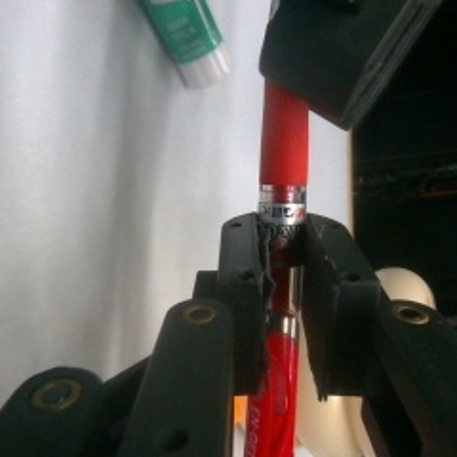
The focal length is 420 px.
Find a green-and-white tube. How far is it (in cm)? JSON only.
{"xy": [191, 39], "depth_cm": 18.3}
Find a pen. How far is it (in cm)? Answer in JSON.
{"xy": [284, 143], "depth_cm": 8.8}
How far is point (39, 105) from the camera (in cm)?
13.5
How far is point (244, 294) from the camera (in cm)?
7.4
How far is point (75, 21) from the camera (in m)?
0.149
